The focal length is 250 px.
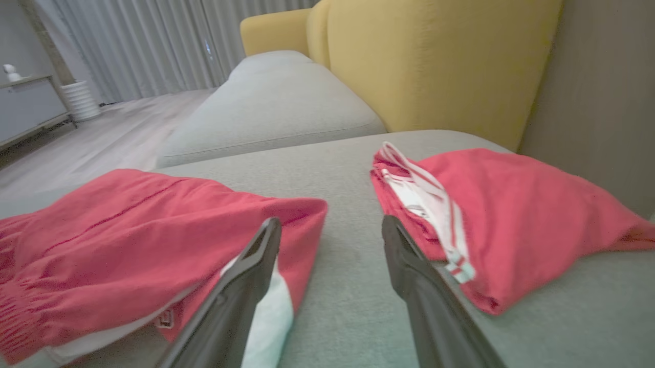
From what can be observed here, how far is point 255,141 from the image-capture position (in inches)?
22.11

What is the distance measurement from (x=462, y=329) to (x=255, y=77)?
1.179m

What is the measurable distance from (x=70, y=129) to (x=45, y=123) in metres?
0.318

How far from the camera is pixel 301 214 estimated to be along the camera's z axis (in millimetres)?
178

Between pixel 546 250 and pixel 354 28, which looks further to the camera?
pixel 354 28

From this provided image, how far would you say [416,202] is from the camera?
0.219 metres

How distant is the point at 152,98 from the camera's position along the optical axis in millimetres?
3063

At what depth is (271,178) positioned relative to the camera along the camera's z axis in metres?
0.309

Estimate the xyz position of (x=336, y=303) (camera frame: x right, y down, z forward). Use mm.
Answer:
(6, 67, 170)

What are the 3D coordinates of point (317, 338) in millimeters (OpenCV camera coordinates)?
(-6, 82, 153)

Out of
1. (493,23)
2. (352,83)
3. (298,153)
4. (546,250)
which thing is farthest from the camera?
(352,83)

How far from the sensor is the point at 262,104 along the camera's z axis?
67.8 centimetres

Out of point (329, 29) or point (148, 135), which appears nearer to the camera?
point (329, 29)

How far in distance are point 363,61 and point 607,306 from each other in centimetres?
79.1

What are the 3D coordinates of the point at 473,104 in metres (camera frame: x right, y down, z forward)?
(0.306, -0.212, 0.524)

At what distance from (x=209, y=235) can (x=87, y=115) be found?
3.489 meters

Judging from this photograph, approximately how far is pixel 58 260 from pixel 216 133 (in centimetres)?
49.1

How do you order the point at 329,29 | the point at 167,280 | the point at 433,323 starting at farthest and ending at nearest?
1. the point at 329,29
2. the point at 167,280
3. the point at 433,323

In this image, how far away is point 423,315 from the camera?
72 millimetres

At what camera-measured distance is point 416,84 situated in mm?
515

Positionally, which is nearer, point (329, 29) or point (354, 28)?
point (354, 28)

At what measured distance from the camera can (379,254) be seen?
20.0 cm

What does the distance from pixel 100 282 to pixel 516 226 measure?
0.881 feet
